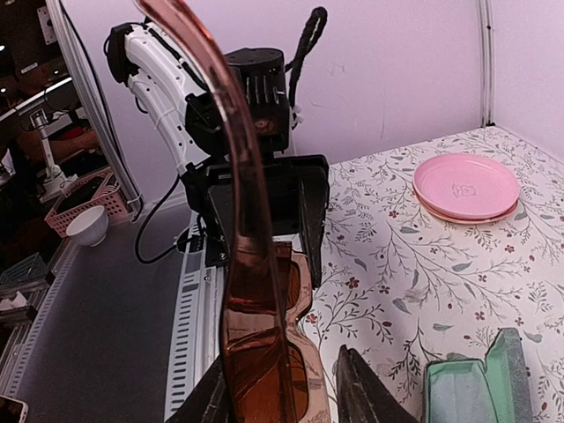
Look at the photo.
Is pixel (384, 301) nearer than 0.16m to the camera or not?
No

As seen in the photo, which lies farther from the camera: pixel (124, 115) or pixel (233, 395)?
It would be pixel (124, 115).

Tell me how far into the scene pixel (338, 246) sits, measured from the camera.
Maybe 0.46m.

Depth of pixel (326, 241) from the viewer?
Looks like 0.48m.

